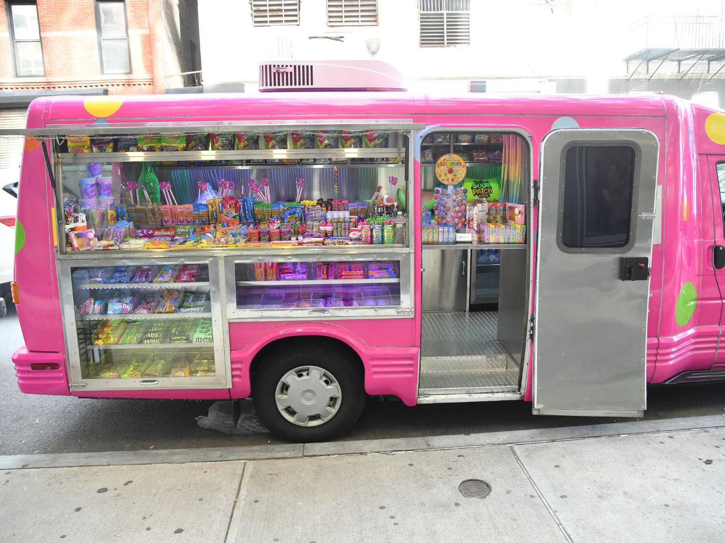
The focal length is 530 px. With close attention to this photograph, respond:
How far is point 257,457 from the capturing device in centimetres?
379

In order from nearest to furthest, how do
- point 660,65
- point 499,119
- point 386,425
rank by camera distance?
point 499,119
point 386,425
point 660,65

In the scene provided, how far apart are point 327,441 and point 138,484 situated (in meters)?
1.33

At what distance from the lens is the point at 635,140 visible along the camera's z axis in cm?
380

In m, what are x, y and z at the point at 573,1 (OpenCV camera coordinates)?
(4.96, -6.37, 12.61)

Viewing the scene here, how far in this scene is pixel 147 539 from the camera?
296cm

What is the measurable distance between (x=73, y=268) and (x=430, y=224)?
2661 mm

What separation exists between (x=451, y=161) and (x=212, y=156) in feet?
6.02

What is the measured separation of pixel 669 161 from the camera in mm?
3873

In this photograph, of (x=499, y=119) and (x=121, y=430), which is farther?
(x=121, y=430)

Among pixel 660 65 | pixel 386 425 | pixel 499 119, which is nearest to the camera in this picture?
pixel 499 119

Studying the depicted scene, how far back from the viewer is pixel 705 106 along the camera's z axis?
4.19m

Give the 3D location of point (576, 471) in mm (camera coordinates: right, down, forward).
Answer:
(1417, 1324, 3539)

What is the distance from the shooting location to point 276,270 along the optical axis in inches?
158

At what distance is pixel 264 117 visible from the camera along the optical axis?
3.72 metres

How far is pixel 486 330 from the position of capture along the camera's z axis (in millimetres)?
5699

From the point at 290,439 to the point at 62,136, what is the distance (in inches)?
106

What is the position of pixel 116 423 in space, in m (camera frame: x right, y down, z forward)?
(-2.16, 1.33, 4.69)

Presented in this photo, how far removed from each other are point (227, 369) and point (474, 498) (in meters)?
1.92

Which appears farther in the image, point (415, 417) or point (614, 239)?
point (415, 417)

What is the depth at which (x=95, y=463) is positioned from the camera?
3.73 m

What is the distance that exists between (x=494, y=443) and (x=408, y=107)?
250 centimetres

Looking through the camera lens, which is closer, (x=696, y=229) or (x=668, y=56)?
(x=696, y=229)
